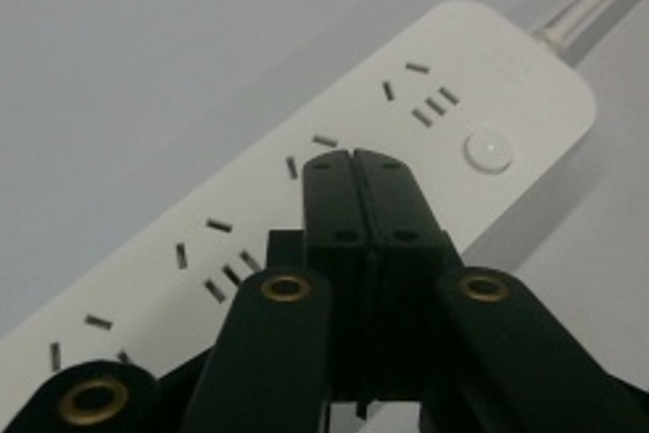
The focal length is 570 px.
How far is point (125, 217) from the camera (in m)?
0.199
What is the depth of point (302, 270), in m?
0.081
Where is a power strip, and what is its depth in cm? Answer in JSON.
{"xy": [463, 101], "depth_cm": 18.5}
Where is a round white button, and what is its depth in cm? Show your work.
Location: (489, 151)
Endpoints: (472, 134), (505, 168)
Size in the image = √((505 − 472)² + (168 − 134)²) = 47 px
Real size ≈ 1.5 cm
Distance from the camera = focal length × real size / size in the image = 570 × 1.5 / 47 = 18.2 cm
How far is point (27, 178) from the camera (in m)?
0.204
